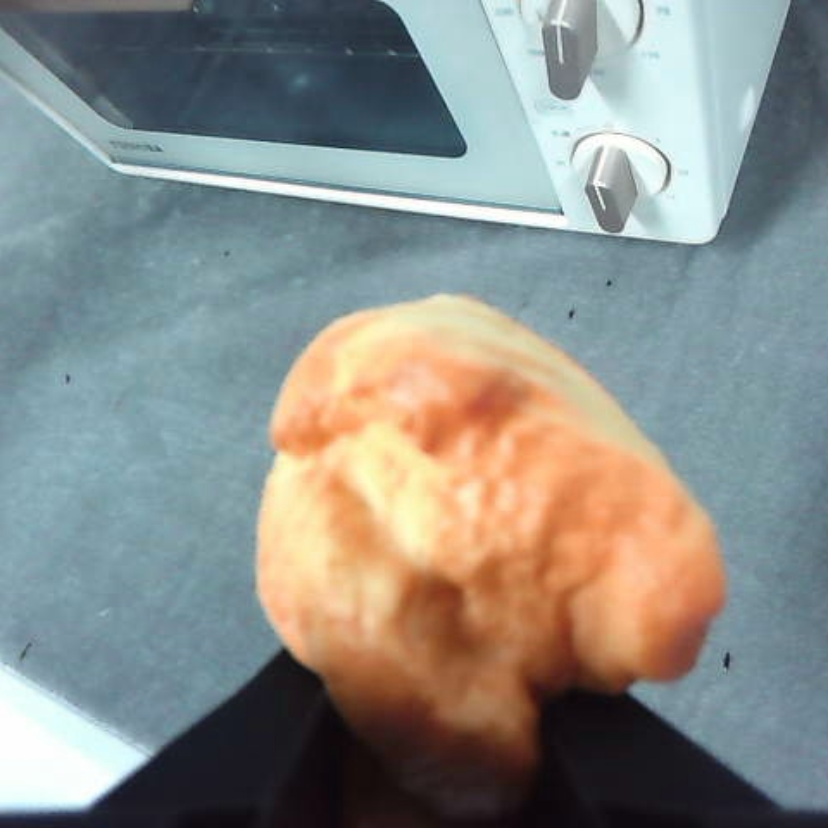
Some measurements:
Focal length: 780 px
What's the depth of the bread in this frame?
7.6 cm.
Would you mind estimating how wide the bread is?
4.6 cm.
